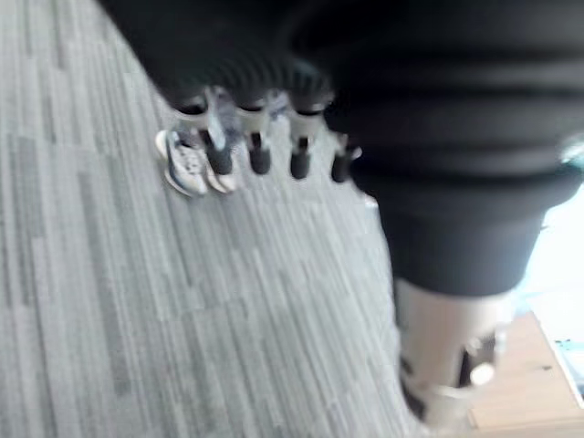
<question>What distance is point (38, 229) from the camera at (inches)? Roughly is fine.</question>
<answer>~21 in.</answer>
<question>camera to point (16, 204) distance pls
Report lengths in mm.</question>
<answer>~520 mm.</answer>
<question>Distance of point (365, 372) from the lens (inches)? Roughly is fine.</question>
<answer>~50 in.</answer>
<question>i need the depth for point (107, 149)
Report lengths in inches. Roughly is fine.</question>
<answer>~28 in.</answer>
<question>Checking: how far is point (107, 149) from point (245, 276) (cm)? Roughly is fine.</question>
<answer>~53 cm.</answer>
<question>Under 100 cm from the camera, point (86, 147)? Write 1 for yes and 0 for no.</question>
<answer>1</answer>
